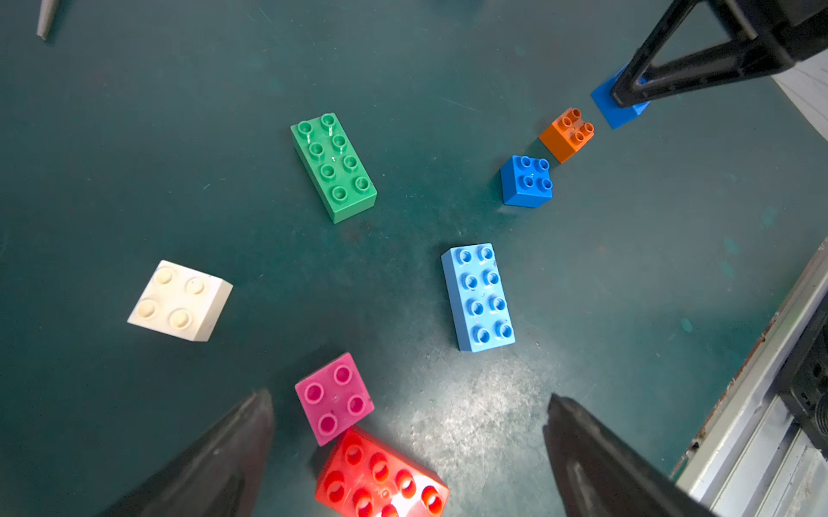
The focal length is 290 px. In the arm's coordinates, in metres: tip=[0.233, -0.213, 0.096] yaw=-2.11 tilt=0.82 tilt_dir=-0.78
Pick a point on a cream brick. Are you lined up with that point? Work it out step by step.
Cream brick: at (180, 300)
Where the gripper would land if it went straight down: (376, 388)
Error right in the image ~ -0.103 m
Error up in the image ~ 0.042 m
Image right, in the arm's axes = (cos(yaw), sin(yaw)) = (cos(-2.11), sin(-2.11)) = (-0.513, -0.858)
Image up, in the arm's axes = (-sin(yaw), cos(yaw)) = (0.858, -0.513)
Move = error right * image right + error up * image up = -0.103 * (-0.513, -0.858) + 0.042 * (0.858, -0.513) = (0.089, 0.067) m
Target = tip + move = (0.233, -0.213) + (0.089, 0.067) = (0.322, -0.146) m
Distance to move = sqrt(0.089**2 + 0.067**2) = 0.111 m
Lined up (within 0.02 m)? 0.111 >= 0.02, so no
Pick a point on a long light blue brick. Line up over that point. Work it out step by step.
Long light blue brick: at (479, 296)
Where the gripper would land if it went straight down: (376, 388)
Error right in the image ~ 0.062 m
Error up in the image ~ 0.050 m
Image right, in the arm's axes = (cos(yaw), sin(yaw)) = (cos(-2.11), sin(-2.11)) = (-0.513, -0.858)
Image up, in the arm's axes = (-sin(yaw), cos(yaw)) = (0.858, -0.513)
Move = error right * image right + error up * image up = 0.062 * (-0.513, -0.858) + 0.050 * (0.858, -0.513) = (0.011, -0.079) m
Target = tip + move = (0.233, -0.213) + (0.011, -0.079) = (0.244, -0.292) m
Distance to move = sqrt(0.011**2 + (-0.079)**2) = 0.080 m
Lined up before moving (within 0.02 m)? 0.080 >= 0.02, so no
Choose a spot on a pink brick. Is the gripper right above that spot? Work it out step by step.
Pink brick: at (333, 399)
Where the gripper would land if it went straight down: (376, 388)
Error right in the image ~ -0.024 m
Error up in the image ~ -0.003 m
Image right, in the arm's axes = (cos(yaw), sin(yaw)) = (cos(-2.11), sin(-2.11)) = (-0.513, -0.858)
Image up, in the arm's axes = (-sin(yaw), cos(yaw)) = (0.858, -0.513)
Move = error right * image right + error up * image up = -0.024 * (-0.513, -0.858) + (-0.003) * (0.858, -0.513) = (0.010, 0.022) m
Target = tip + move = (0.233, -0.213) + (0.010, 0.022) = (0.243, -0.191) m
Distance to move = sqrt(0.010**2 + 0.022**2) = 0.024 m
Lined up (within 0.02 m)? 0.024 >= 0.02, so no
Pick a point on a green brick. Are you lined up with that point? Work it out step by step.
Green brick: at (333, 166)
Where the gripper would land if it went straight down: (376, 388)
Error right in the image ~ -0.034 m
Error up in the image ~ 0.123 m
Image right, in the arm's axes = (cos(yaw), sin(yaw)) = (cos(-2.11), sin(-2.11)) = (-0.513, -0.858)
Image up, in the arm's axes = (-sin(yaw), cos(yaw)) = (0.858, -0.513)
Move = error right * image right + error up * image up = -0.034 * (-0.513, -0.858) + 0.123 * (0.858, -0.513) = (0.123, -0.034) m
Target = tip + move = (0.233, -0.213) + (0.123, -0.034) = (0.356, -0.247) m
Distance to move = sqrt(0.123**2 + (-0.034)**2) = 0.128 m
Lined up (within 0.02 m)? 0.128 >= 0.02, so no
